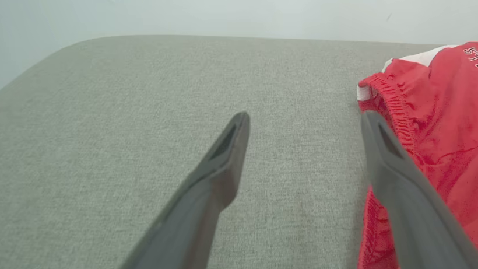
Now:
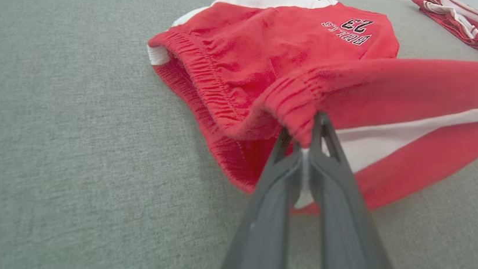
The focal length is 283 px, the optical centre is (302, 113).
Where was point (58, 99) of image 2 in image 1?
[276, 130]
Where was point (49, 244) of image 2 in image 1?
[281, 229]
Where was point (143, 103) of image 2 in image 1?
[331, 138]
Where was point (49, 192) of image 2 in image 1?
[278, 193]
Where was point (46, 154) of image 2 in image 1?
[274, 167]
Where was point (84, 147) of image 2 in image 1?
[296, 165]
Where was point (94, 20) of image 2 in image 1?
[290, 75]
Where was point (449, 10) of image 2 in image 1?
out of view
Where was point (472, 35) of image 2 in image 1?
out of view
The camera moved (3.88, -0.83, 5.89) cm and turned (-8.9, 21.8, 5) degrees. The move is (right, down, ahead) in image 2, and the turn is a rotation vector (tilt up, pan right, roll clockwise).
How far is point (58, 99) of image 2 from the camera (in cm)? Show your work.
In image 1: (276, 130)
Lens distortion: too large to triangulate
Depth by eye ≈ 17.9 cm
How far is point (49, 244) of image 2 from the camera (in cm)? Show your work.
In image 1: (281, 229)
Lens distortion: too large to triangulate
Depth by eye ≈ 12.9 cm
